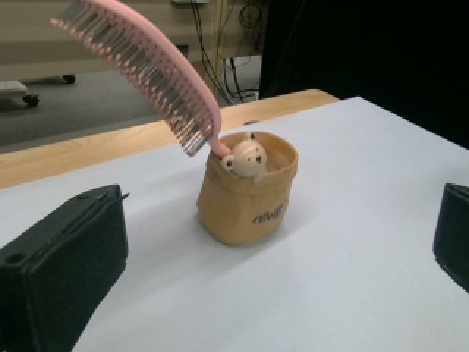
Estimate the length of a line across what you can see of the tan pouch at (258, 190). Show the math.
True size ≈ 7.5 cm
Edges: (204, 178), (288, 198)
Size in pixels = sqrt((288 - 204)^2 + (198 - 178)^2) = 86 px
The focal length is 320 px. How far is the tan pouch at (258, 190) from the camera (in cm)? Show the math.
Distance from the camera = focal length * true size / size in pixels = 320 * 7.5 / 86 = 27.9 cm
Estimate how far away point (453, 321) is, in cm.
25.2
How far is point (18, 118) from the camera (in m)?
1.505
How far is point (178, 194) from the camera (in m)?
0.331
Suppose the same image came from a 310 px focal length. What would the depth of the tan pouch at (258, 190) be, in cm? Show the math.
Distance from the camera = focal length * true size / size in pixels = 310 * 7.5 / 86 = 27.0 cm
